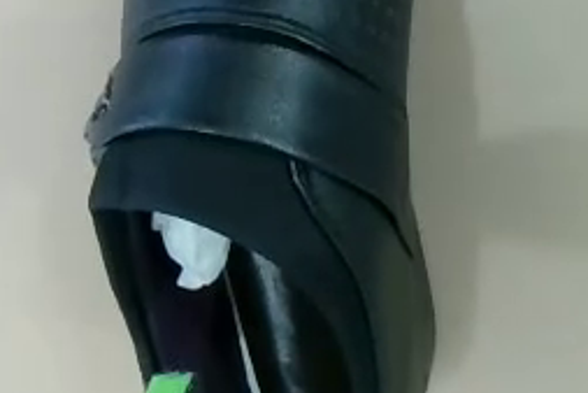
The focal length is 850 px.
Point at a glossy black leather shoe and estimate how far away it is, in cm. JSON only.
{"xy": [247, 119], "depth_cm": 17.2}
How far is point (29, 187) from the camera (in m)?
0.298
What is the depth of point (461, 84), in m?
0.247
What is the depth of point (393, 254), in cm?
19.5
